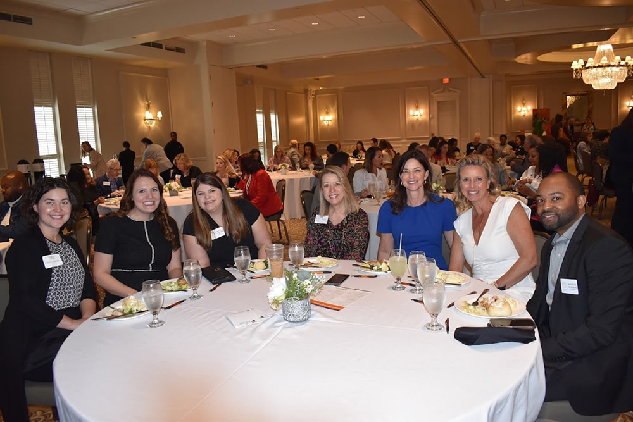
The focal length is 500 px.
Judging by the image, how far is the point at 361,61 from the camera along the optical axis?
50.9 feet

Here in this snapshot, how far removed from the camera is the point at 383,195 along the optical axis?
17.4 feet

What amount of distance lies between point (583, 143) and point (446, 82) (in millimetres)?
7746

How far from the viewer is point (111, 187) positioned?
23.0 feet

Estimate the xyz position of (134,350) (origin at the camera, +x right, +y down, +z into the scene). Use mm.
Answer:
(-615, 473, 1684)

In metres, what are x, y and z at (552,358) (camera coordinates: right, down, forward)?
(0.88, 0.55, 1.85)

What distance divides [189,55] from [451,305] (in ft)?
37.2

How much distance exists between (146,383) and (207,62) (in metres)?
11.5

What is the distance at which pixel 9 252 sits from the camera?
2.30 m

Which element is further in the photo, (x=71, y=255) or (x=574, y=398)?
(x=71, y=255)

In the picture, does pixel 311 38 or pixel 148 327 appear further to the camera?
pixel 311 38

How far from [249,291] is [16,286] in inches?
40.8

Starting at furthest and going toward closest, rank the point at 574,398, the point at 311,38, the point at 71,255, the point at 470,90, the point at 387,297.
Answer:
the point at 470,90 > the point at 311,38 > the point at 71,255 > the point at 387,297 > the point at 574,398

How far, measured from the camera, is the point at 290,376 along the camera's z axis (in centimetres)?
146

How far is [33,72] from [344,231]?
8941 millimetres

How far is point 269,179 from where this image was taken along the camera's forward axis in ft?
21.0

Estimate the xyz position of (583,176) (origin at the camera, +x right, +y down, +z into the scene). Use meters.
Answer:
(5.35, -0.70, 10.00)

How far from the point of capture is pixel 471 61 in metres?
13.0

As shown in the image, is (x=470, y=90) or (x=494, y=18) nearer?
(x=494, y=18)

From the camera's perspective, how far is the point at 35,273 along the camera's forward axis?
228 cm

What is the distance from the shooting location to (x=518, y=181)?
19.4 ft

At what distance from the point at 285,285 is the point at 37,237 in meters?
1.35

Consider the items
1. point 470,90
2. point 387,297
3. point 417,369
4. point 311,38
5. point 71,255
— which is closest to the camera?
point 417,369
